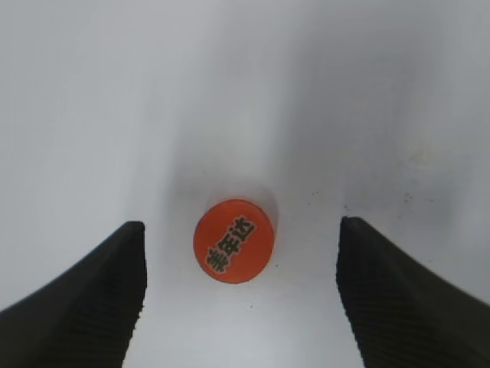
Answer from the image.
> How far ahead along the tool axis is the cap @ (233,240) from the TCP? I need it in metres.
0.017
